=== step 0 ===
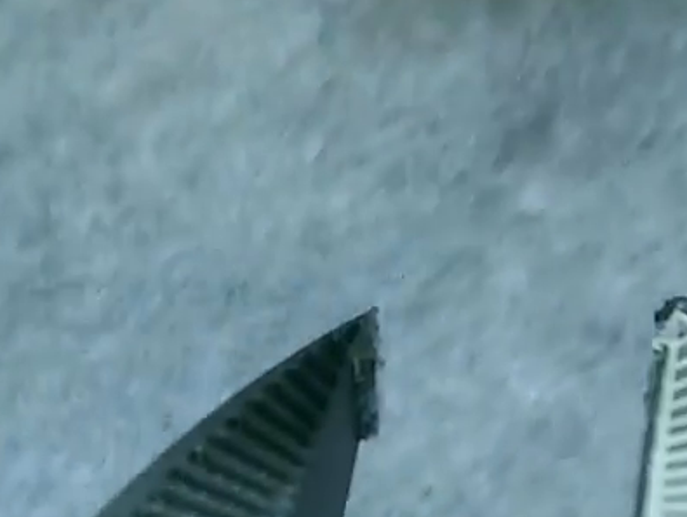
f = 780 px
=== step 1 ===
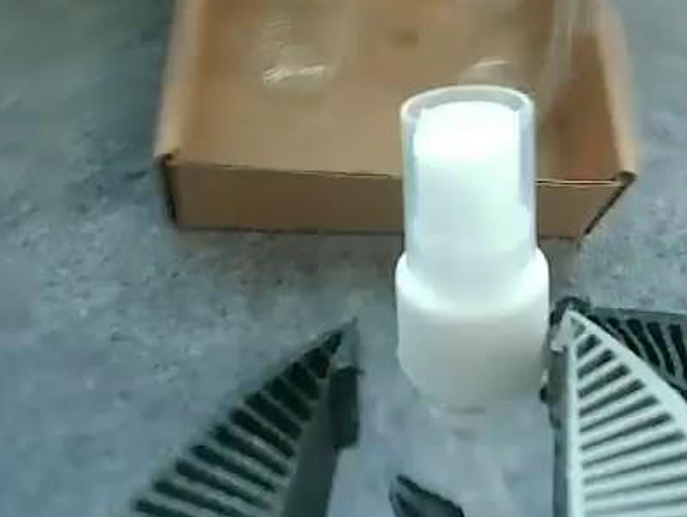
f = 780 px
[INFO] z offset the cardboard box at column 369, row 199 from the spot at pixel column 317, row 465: 13.4 cm.
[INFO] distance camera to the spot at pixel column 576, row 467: 9.0 cm.
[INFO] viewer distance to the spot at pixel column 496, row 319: 12.4 cm.
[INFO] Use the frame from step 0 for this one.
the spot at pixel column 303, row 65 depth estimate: 19.1 cm.
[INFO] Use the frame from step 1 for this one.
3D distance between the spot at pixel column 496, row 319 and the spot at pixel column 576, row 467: 3.7 cm.
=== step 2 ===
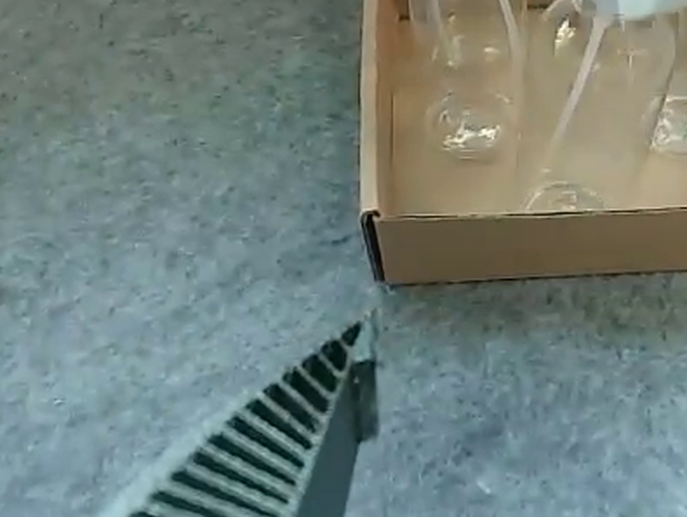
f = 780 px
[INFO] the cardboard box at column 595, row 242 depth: 25.0 cm.
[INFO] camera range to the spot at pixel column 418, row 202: 29.8 cm.
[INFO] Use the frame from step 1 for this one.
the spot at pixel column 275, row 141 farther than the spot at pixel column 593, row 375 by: 16.1 cm.
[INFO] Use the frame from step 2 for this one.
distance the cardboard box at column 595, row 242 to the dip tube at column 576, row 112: 8.3 cm.
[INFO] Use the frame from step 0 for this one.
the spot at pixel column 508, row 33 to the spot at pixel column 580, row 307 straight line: 6.6 cm.
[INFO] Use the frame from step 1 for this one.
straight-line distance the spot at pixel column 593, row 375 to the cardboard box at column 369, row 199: 14.6 cm.
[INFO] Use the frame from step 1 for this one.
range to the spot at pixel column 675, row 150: 27.0 cm.
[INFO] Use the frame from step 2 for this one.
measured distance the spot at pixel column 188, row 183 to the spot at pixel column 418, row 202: 9.5 cm.
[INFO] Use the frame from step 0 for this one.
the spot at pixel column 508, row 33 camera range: 18.0 cm.
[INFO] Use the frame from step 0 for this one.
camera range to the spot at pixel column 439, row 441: 18.3 cm.
